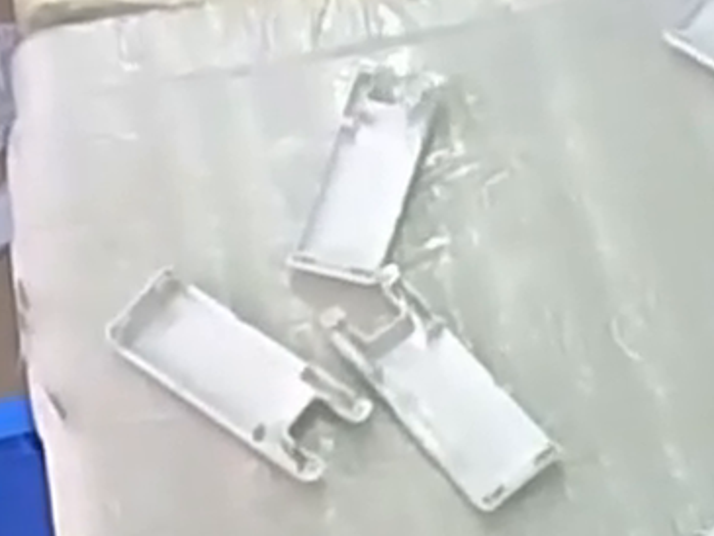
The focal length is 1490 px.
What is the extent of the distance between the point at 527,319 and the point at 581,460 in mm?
64

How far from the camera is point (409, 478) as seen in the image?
574mm

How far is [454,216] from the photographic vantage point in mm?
627

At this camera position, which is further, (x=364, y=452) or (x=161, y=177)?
(x=161, y=177)

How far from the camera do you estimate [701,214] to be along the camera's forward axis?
0.610 meters

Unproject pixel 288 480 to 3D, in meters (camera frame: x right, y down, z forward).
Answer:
(-0.026, 0.081, 0.577)

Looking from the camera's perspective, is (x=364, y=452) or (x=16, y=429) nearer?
(x=364, y=452)

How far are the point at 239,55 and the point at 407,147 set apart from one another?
92 mm

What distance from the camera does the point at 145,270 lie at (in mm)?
616

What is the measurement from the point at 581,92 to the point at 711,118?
0.057 m

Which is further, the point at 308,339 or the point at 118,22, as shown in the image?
the point at 118,22

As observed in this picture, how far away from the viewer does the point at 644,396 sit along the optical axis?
1.906 ft

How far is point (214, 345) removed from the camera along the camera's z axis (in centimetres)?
60.1

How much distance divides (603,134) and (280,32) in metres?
0.154

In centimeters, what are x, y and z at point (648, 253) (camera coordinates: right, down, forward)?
(12.0, -0.6, 60.8)

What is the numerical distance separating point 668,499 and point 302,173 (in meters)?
0.207

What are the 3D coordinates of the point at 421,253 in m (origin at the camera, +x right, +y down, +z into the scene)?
(0.027, -0.006, 0.619)

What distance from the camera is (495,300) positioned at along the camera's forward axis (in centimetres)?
60.7

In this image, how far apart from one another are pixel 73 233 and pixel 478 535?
0.212 metres

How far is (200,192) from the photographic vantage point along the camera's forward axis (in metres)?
0.640

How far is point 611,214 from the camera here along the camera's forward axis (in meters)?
0.618
